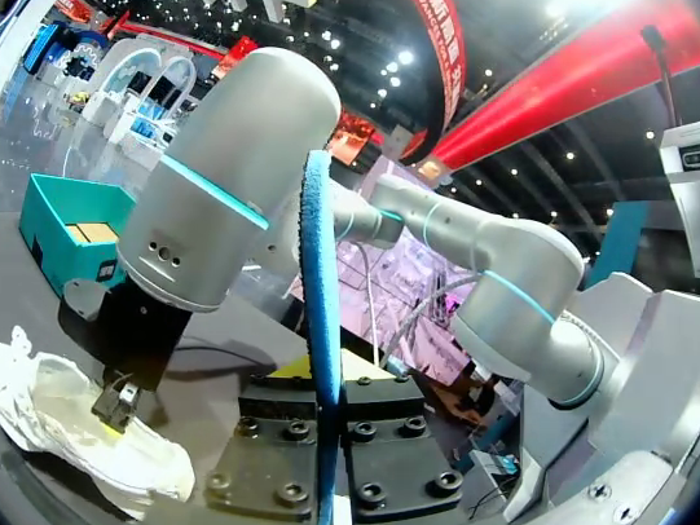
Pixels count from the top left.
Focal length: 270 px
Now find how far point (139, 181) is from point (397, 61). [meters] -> 5.3 m
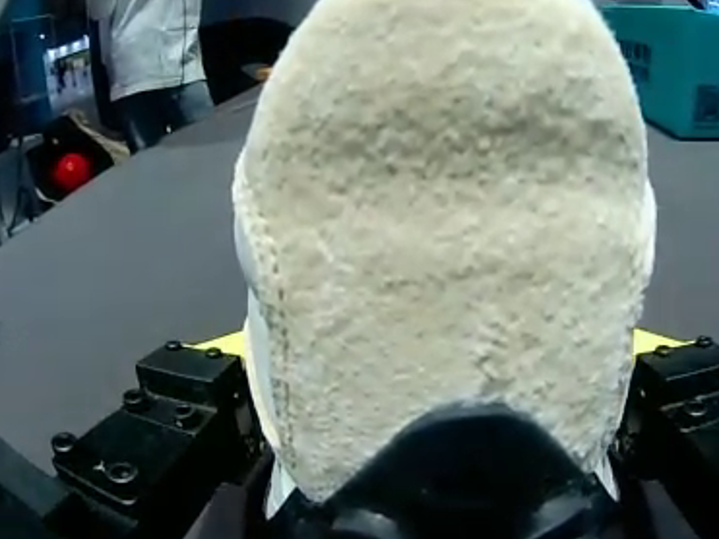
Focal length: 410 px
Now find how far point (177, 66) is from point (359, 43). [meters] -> 1.4 m
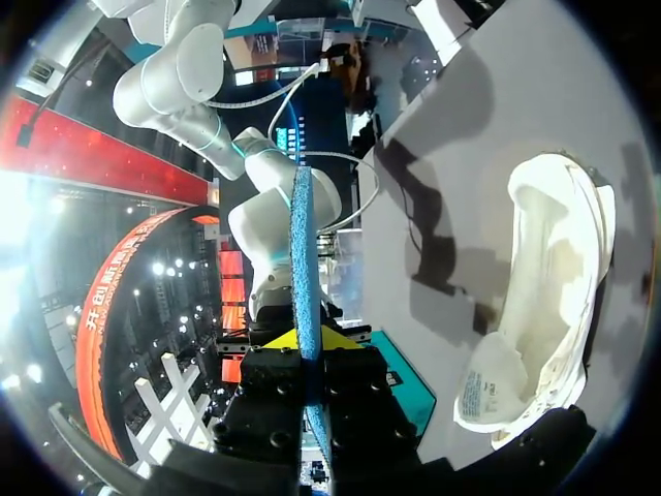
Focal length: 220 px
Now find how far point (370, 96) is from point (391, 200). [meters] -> 2.7 m
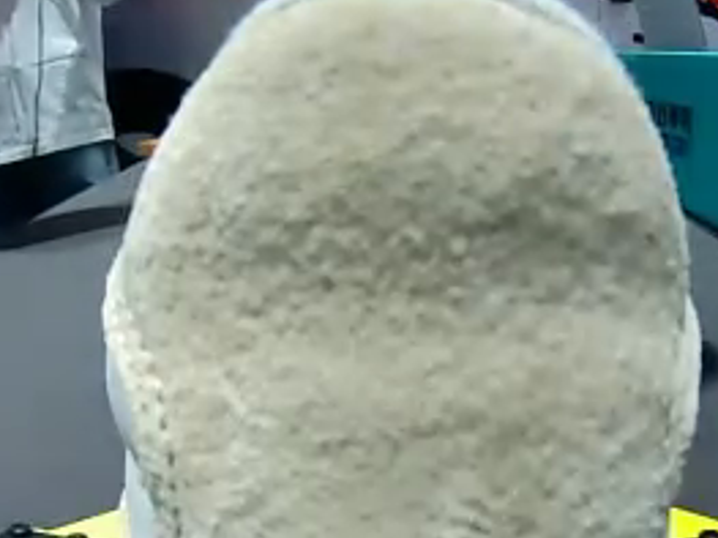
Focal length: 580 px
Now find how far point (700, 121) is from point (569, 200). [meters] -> 0.4 m
